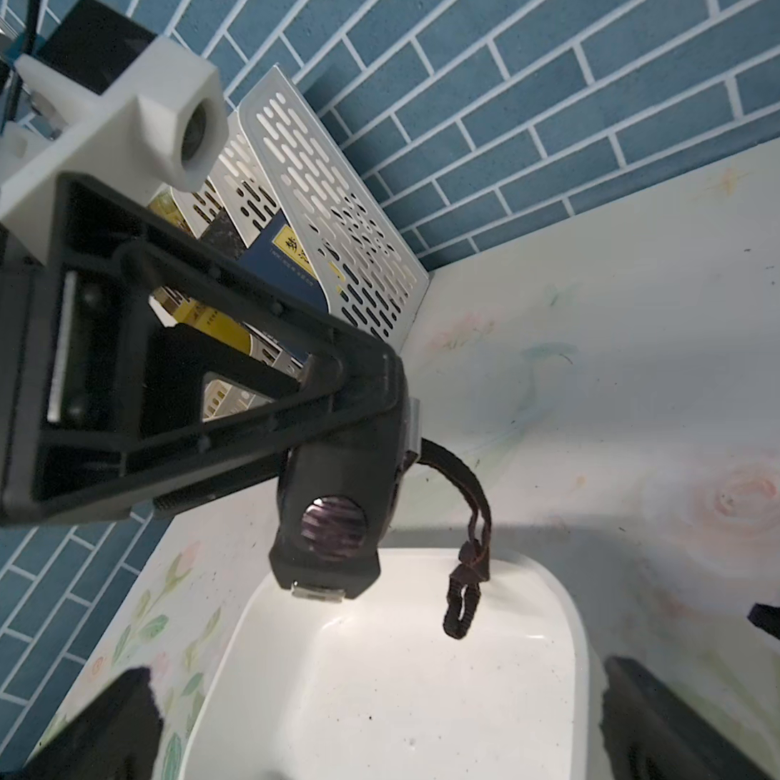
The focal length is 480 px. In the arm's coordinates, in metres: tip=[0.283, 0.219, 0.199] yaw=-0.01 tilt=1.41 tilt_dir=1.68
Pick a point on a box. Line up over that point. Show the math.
Box: pixel (378, 706)
Spot straight below the gripper: below the picture
Error right in the picture ≈ -0.136 m
Error up in the picture ≈ 0.090 m
Picture right, in the arm's axes = (cos(yaw), sin(yaw)) = (cos(-0.01), sin(-0.01)) = (1.000, -0.010)
Picture up, in the arm's axes = (-sin(yaw), cos(yaw)) = (0.010, 1.000)
Move = error right × picture right + error up × picture up = -0.136 × (1.000, -0.010) + 0.090 × (0.010, 1.000) = (-0.135, 0.091) m
New position = tip + move = (0.283, 0.219) + (-0.135, 0.091) = (0.148, 0.310) m
Length of the move = √((-0.135)² + 0.091²) = 0.163 m
Already lined up (within 0.02 m)? 0.163 ≥ 0.02, so no
